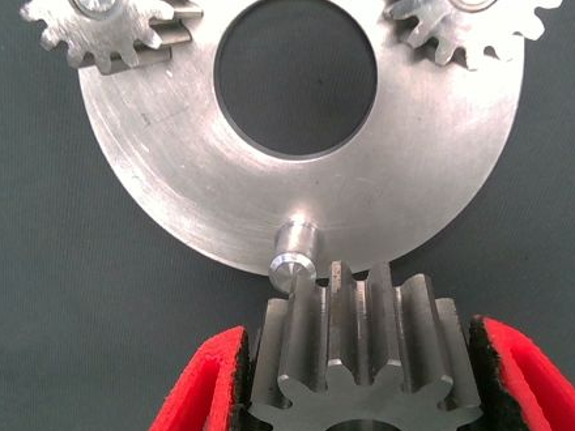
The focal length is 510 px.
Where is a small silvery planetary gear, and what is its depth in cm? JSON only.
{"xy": [363, 387], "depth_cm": 7.6}
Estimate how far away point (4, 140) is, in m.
0.17
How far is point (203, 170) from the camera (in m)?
0.16
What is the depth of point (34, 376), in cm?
21.0
